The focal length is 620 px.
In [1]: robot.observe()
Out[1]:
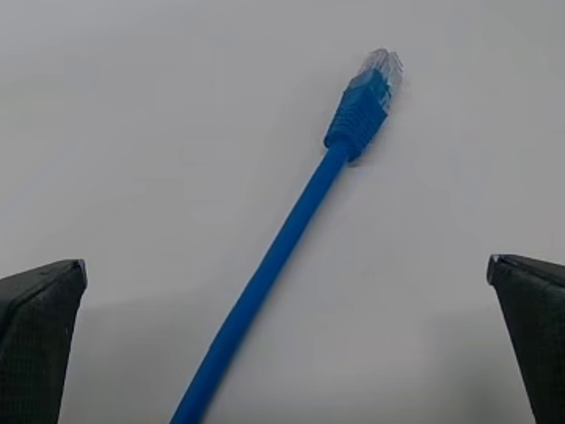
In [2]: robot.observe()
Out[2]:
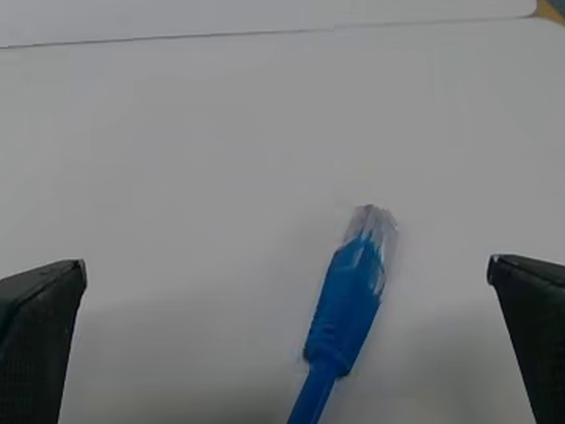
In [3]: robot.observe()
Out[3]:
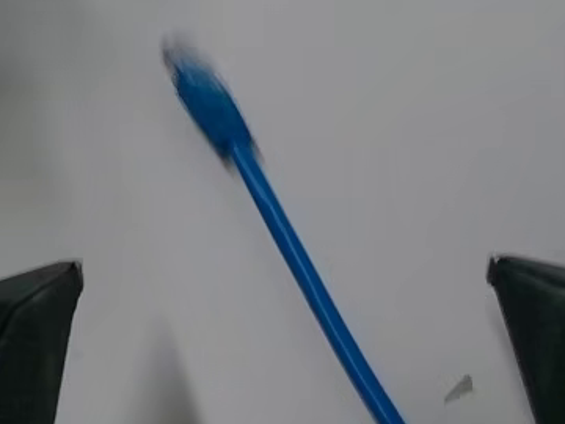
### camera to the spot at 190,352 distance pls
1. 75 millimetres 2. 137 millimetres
2. 137 millimetres

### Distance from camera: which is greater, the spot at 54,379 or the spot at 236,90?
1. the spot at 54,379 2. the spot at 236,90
2. the spot at 236,90

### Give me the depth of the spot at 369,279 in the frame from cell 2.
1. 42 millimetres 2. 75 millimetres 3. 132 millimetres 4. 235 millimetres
3. 132 millimetres

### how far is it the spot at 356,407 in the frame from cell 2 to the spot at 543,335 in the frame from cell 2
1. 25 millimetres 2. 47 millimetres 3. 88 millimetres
2. 47 millimetres

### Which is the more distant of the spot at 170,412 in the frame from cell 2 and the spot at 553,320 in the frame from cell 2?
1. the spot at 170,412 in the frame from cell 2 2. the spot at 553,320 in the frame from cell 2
1. the spot at 170,412 in the frame from cell 2

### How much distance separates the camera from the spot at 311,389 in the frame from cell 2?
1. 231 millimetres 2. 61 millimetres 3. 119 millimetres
3. 119 millimetres

